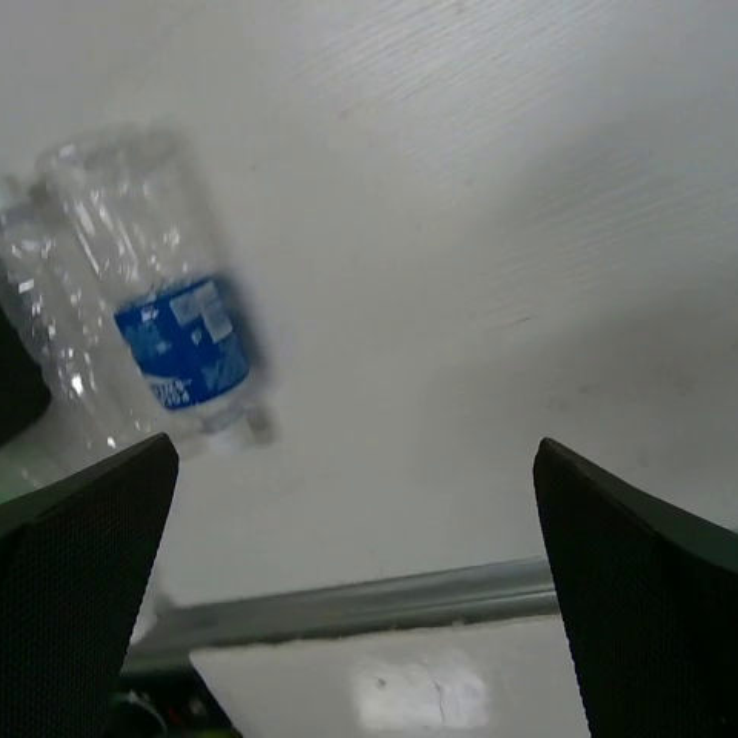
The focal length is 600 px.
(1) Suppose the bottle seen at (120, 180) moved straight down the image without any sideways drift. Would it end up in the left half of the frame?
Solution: yes
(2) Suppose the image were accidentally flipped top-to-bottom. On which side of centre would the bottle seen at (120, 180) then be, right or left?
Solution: left
